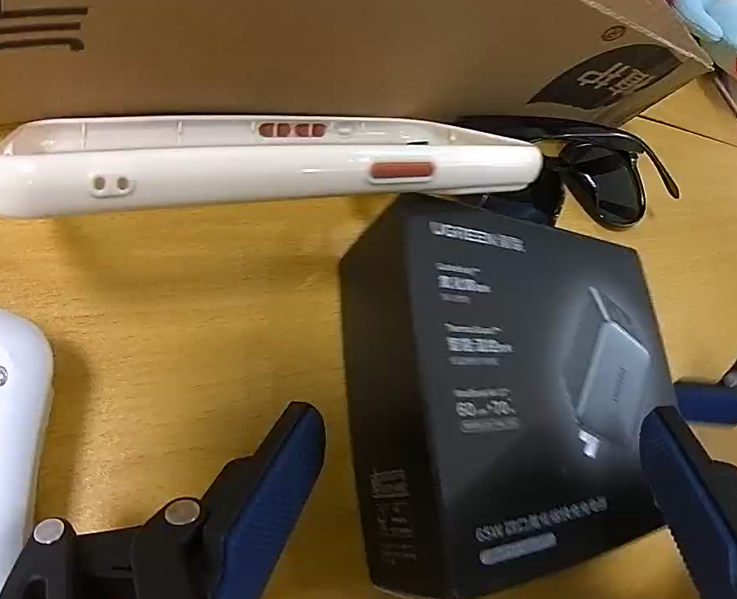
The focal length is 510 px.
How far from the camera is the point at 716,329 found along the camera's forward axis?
0.845 ft

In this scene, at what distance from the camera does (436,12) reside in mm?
130

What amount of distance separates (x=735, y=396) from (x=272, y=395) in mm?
169

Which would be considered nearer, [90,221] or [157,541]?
[157,541]

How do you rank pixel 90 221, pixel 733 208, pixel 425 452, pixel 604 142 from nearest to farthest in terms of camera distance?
pixel 425 452
pixel 90 221
pixel 604 142
pixel 733 208

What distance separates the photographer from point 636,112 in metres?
0.229

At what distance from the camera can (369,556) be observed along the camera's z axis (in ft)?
0.419

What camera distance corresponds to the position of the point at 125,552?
7.6 cm

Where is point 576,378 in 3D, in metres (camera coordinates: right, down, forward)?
(0.056, 0.022, 0.128)

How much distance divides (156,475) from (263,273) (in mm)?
66

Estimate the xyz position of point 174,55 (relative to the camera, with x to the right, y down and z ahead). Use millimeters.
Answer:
(-57, -65, 122)

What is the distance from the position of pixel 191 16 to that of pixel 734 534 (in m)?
0.160

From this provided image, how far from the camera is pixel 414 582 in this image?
108 millimetres

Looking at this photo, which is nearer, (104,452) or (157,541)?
(157,541)

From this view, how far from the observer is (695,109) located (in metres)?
0.402

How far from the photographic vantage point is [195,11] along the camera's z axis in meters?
0.109

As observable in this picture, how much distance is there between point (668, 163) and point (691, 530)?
0.320 m

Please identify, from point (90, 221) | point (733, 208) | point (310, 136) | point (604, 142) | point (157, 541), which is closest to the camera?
point (157, 541)

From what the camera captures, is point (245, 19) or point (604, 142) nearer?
point (245, 19)

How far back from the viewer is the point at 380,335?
128 millimetres

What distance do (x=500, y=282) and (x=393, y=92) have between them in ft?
0.279

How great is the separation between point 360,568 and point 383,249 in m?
0.089

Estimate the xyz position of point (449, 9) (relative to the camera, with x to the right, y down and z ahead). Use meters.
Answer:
(0.020, -0.085, 0.130)
